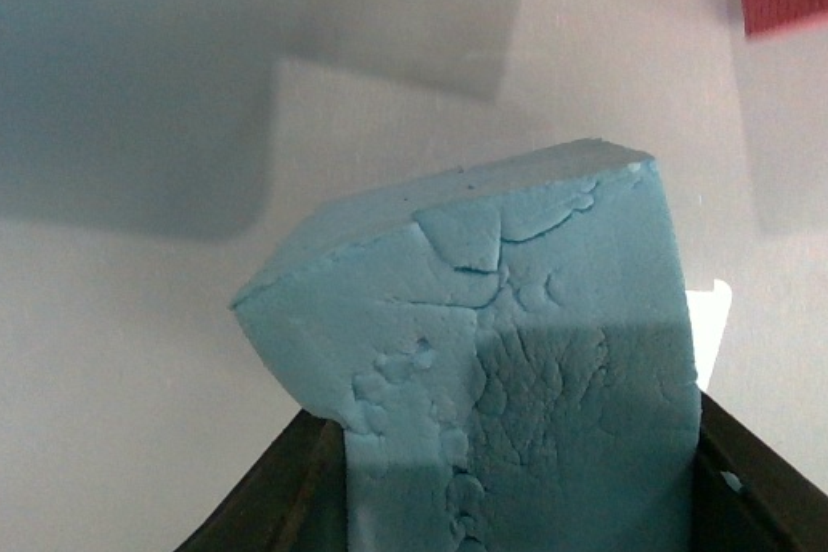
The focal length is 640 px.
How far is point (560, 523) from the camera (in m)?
0.08
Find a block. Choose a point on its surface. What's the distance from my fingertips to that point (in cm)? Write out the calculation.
Where the fingertips would meet: at (498, 391), depth ≈ 10.2 cm
Block: at (483, 318), depth ≈ 8.0 cm
Ahead = object depth − fingertip depth = 8.0 − 10.2 = -2.2 cm
Right of the fingertips ≈ -0.4 cm
Down from the fingertips ≈ -1.4 cm
Straight-line distance = √(ahead² + right² + down²) = √((-2.2)² + (-0.4)² + (-1.4)²) = 2.6 cm
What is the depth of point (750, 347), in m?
0.15
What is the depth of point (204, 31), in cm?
14.2
